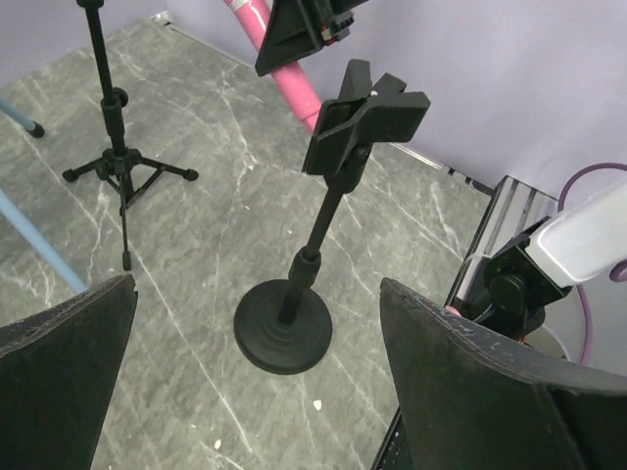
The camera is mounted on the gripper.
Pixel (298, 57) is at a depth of 430 millimeters.
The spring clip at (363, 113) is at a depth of 209 millimeters.
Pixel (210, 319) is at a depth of 461 millimeters.
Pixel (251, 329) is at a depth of 451 millimeters.
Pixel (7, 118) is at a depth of 563 millimeters.
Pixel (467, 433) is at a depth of 85 millimeters.
